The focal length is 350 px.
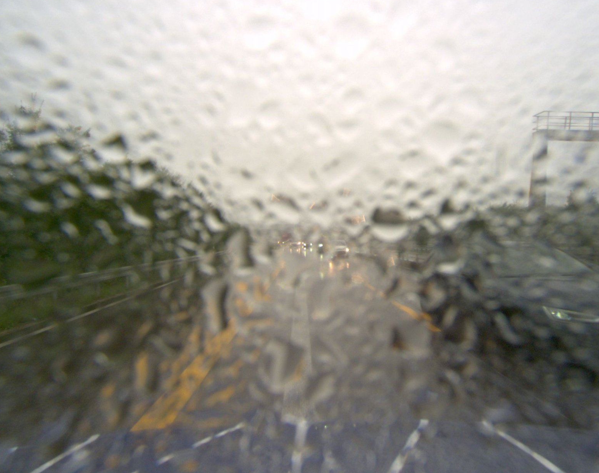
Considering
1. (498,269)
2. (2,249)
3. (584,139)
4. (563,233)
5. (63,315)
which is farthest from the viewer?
(563,233)

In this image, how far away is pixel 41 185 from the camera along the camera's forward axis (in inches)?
555

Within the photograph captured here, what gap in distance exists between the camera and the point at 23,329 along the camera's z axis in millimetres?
7315

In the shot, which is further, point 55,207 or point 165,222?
point 165,222

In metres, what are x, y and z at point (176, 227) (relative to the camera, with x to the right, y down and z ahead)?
(-10.58, -0.69, 30.41)

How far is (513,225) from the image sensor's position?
6059 centimetres

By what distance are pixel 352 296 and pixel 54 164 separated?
13169 millimetres

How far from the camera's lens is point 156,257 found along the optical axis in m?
24.7

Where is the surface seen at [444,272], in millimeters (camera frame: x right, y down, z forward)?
(2434, 609, 5818)

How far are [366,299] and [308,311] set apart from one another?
1942 millimetres

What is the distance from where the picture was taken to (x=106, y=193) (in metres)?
19.1

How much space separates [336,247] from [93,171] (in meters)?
19.3

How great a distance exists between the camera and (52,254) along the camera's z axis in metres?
13.6

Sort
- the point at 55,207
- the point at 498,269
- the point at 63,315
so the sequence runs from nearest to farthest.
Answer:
the point at 498,269 < the point at 63,315 < the point at 55,207

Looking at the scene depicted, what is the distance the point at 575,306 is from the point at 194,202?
34603 millimetres

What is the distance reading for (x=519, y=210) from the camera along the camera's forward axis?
61249 mm

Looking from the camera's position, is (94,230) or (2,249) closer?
(2,249)

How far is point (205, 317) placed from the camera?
775cm

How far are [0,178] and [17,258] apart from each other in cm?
290

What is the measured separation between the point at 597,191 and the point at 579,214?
12.1 ft

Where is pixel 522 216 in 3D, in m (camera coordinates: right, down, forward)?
(38.95, -3.46, 60.47)

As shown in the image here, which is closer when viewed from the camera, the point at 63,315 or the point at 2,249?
the point at 63,315

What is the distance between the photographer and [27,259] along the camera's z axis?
12.5 m
